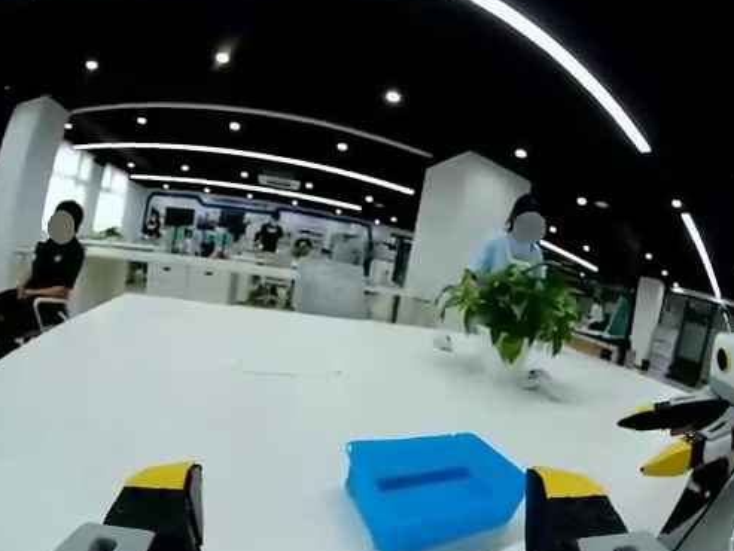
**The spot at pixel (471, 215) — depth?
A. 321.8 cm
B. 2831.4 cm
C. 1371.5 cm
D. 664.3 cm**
A

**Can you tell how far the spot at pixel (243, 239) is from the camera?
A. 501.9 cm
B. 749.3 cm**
A

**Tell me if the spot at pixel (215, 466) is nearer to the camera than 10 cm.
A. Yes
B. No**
B

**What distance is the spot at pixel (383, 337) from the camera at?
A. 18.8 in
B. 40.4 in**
B

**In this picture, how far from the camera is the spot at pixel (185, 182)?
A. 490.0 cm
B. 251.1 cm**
A

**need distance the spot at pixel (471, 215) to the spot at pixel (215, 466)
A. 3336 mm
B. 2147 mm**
A

